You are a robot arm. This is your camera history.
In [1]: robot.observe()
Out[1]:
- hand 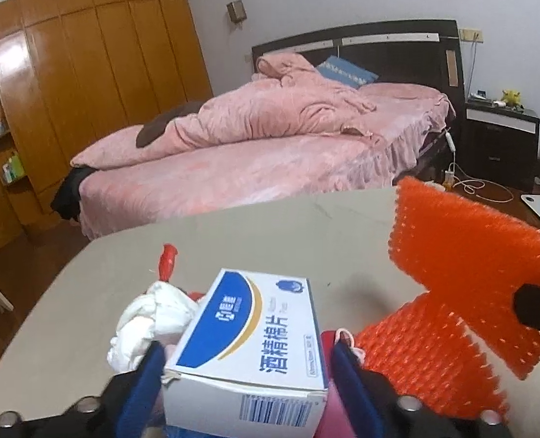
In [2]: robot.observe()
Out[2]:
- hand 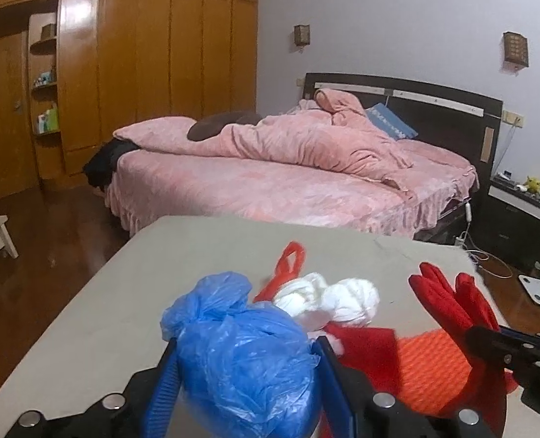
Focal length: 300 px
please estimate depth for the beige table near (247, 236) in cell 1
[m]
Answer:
0.358 metres
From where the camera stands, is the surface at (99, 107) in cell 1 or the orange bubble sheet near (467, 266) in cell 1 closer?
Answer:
the orange bubble sheet near (467, 266) in cell 1
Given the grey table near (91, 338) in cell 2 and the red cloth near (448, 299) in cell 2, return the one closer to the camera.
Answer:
the red cloth
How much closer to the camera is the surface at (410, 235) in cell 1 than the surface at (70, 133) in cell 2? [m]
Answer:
2.149 metres
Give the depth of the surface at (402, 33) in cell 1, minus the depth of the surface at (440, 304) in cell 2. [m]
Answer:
1.540 metres
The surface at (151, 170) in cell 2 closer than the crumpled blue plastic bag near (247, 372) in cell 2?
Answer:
no
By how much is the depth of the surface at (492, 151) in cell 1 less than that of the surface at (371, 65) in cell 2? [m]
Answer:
0.965 metres
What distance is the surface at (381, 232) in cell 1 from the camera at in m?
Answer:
0.315 metres
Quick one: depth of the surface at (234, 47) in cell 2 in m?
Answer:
3.155 metres
